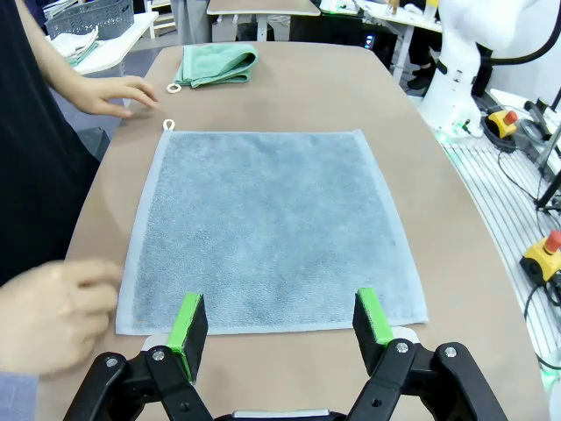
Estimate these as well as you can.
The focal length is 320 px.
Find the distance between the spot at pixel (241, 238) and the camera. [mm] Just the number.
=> 384
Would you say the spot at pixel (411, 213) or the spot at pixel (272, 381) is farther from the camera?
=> spot at pixel (411, 213)
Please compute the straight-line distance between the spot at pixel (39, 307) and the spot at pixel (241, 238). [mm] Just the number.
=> 242
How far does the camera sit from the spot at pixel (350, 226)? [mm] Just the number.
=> 403
